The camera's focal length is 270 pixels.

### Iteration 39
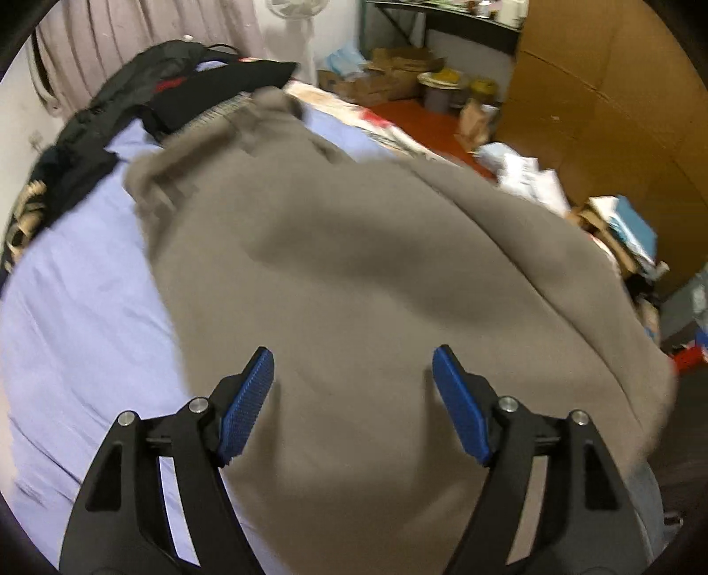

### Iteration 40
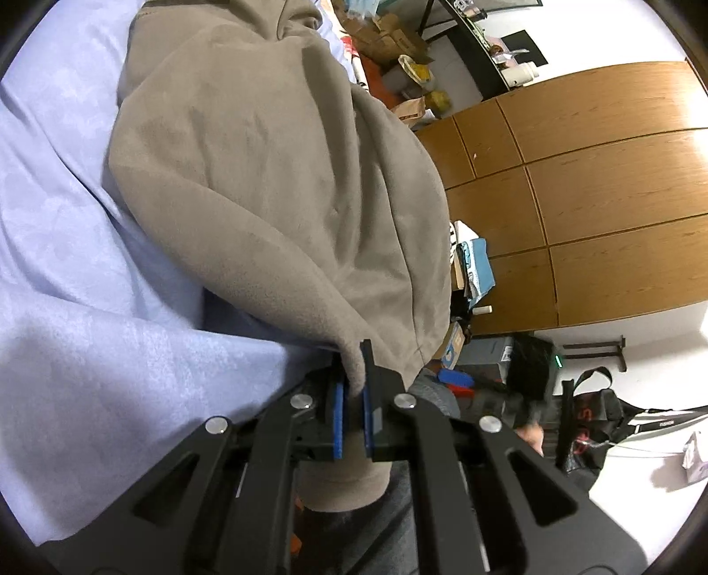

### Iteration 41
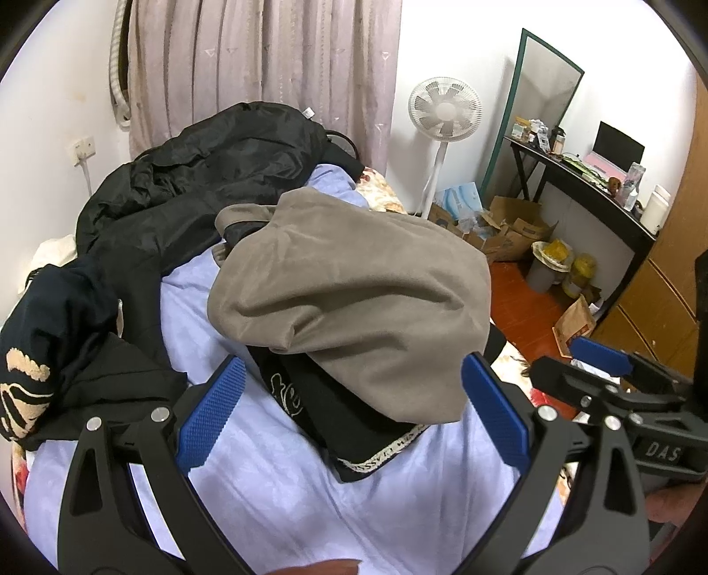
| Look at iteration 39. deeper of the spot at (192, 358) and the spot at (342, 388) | spot at (192, 358) |
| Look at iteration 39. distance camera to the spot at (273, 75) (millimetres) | 426 |
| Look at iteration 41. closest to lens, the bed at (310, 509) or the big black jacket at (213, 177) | bed |
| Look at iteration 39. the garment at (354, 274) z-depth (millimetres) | 182 |
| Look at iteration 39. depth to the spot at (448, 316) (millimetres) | 162 |
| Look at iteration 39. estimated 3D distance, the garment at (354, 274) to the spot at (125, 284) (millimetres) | 273 |
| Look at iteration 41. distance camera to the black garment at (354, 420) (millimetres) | 241 |
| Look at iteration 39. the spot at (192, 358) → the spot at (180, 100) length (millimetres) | 526 |
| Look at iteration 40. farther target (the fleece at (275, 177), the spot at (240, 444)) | fleece at (275, 177) |
